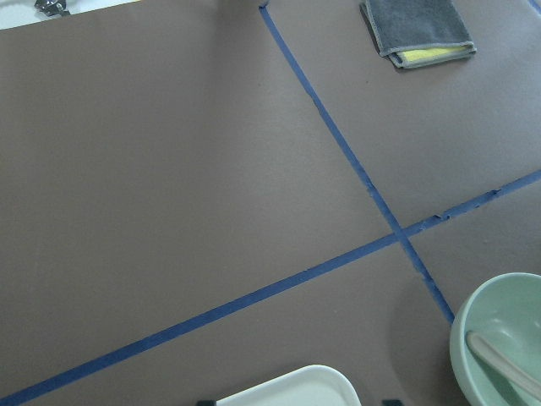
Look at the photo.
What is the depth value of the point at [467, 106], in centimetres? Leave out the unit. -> 47.4
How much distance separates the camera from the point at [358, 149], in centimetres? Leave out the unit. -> 43.2
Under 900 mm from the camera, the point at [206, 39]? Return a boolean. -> True
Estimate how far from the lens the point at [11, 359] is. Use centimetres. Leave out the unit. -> 31.4
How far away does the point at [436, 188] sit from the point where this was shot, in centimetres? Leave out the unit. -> 42.1
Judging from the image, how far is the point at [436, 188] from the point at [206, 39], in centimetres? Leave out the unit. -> 31.9
